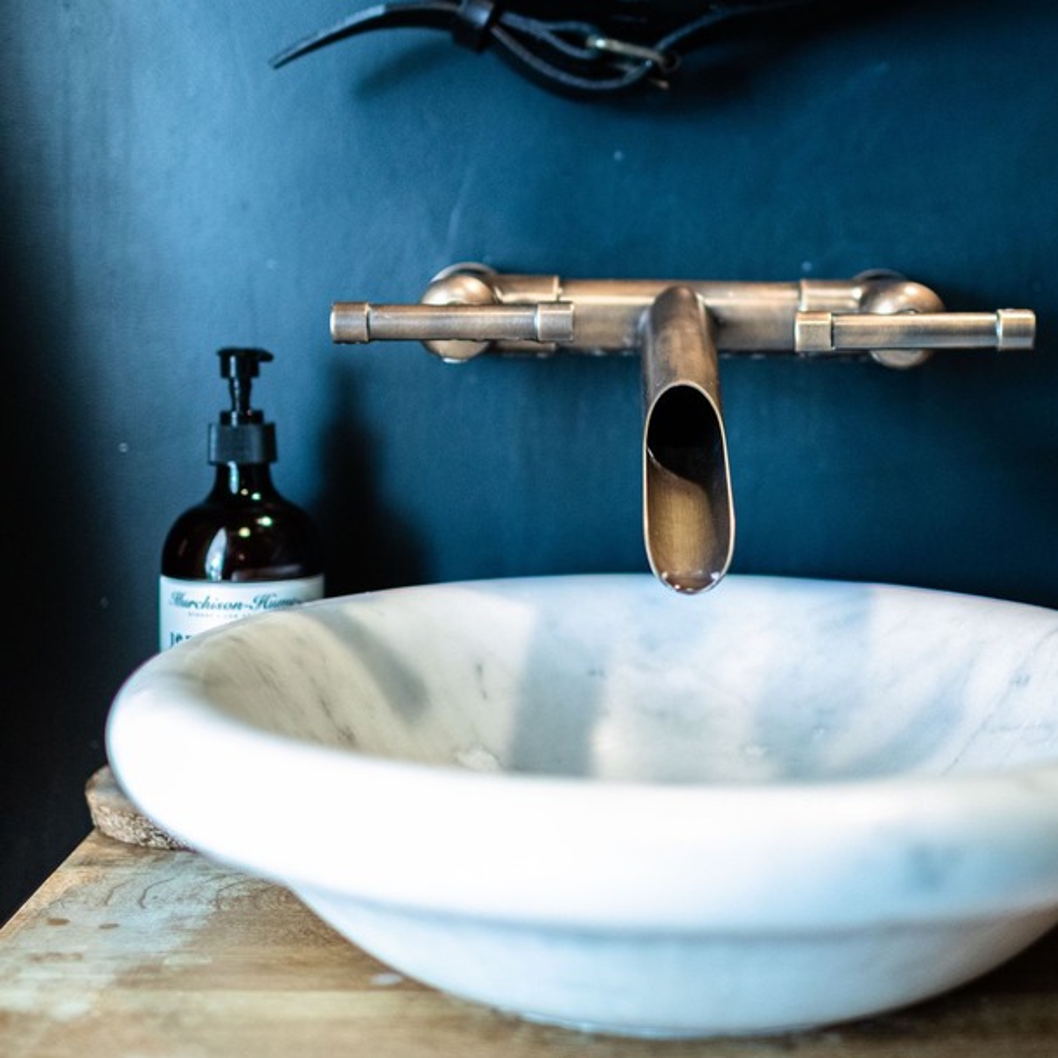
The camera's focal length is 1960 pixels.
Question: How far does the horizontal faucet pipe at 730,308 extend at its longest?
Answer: 344 mm

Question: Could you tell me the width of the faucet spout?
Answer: 35 mm

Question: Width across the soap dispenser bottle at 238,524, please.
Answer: 69 mm

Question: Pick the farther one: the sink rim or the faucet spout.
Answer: The faucet spout

